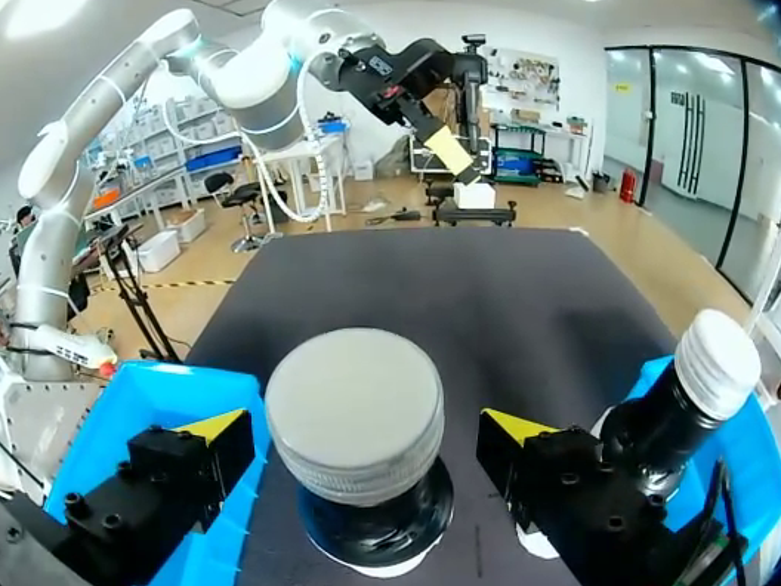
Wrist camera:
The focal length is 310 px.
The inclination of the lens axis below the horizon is 35°.
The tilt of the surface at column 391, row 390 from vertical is 83°.
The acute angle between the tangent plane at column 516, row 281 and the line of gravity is 90°.
